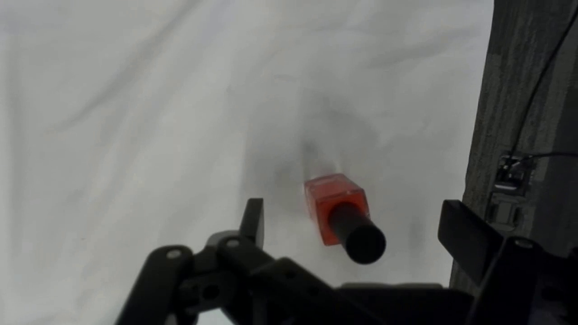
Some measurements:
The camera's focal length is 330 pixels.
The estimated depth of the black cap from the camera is 0.14 metres.
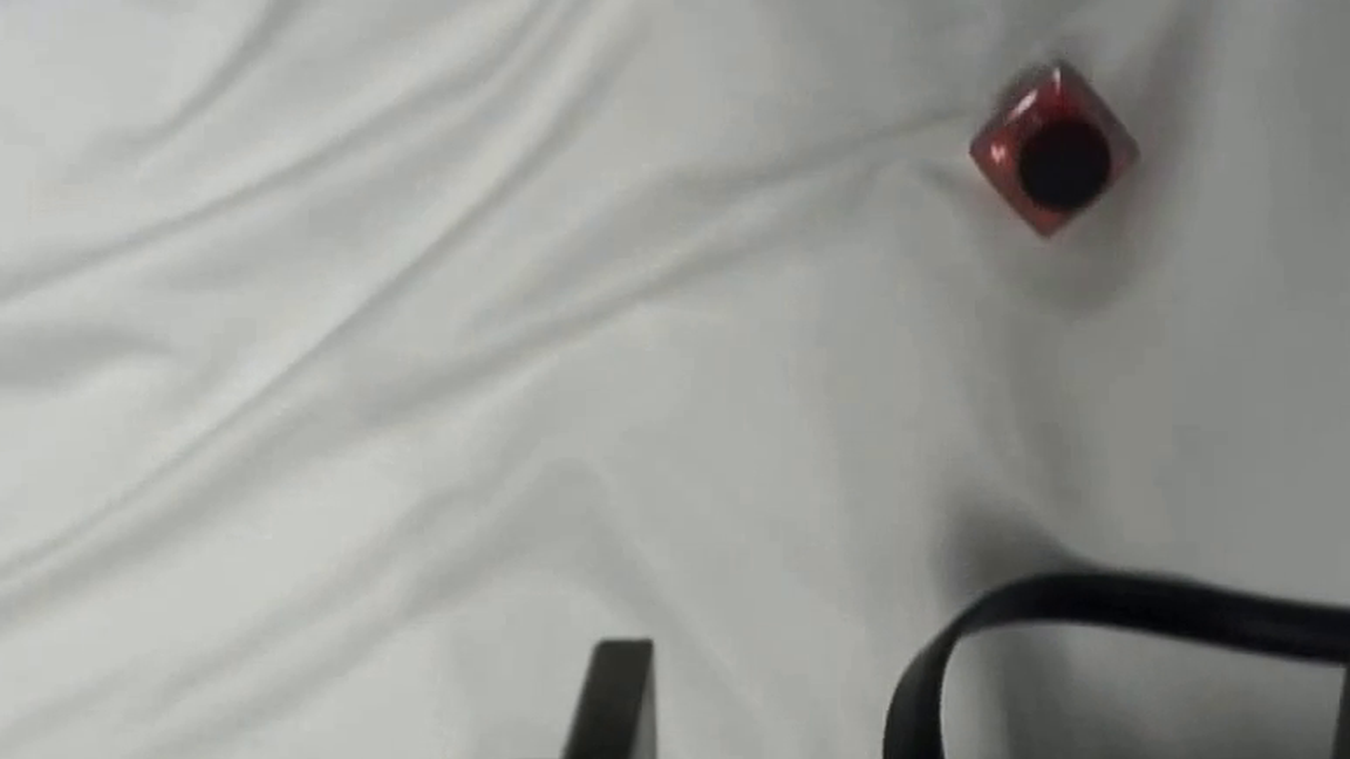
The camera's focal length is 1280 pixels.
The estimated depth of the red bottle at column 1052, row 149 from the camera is 0.26 metres.
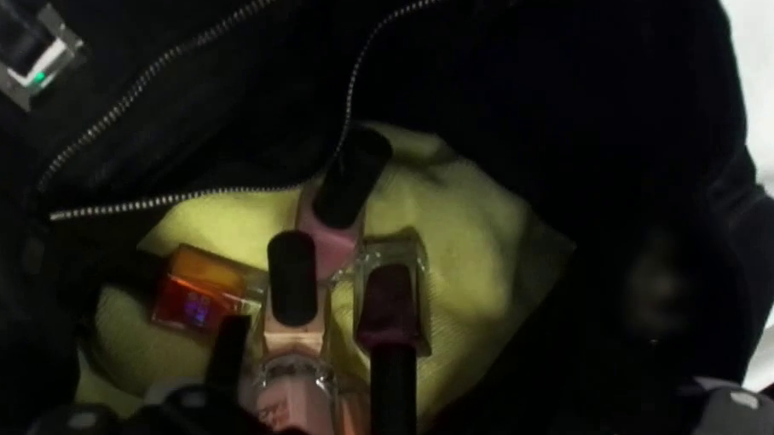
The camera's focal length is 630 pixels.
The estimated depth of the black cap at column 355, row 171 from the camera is 0.22 metres.
